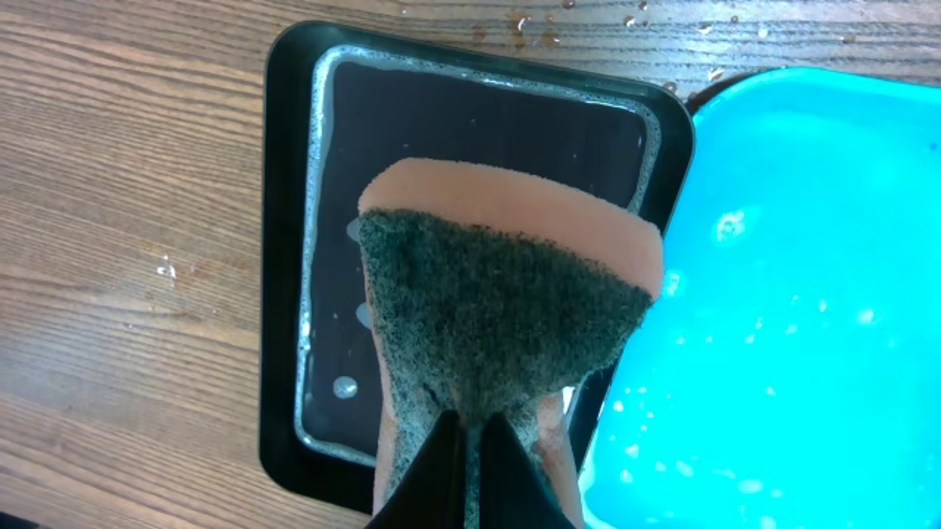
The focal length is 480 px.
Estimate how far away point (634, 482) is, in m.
0.296
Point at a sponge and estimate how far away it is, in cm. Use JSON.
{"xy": [515, 266], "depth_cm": 8.9}
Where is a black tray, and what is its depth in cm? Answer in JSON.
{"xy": [377, 97], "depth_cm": 23.9}
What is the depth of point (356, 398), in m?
0.307
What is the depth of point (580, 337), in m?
0.094
